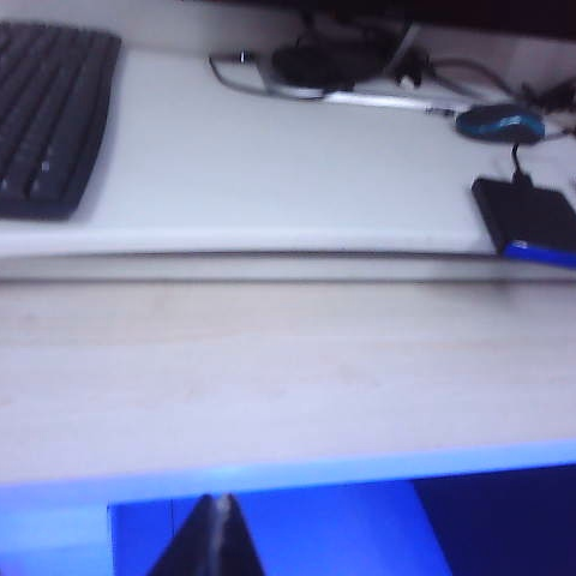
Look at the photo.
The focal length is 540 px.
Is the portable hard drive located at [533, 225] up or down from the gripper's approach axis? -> Down
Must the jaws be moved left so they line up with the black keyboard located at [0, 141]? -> Yes
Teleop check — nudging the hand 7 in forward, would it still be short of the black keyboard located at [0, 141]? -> Yes
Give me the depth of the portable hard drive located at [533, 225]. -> 17.0 in
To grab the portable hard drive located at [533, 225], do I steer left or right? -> Right
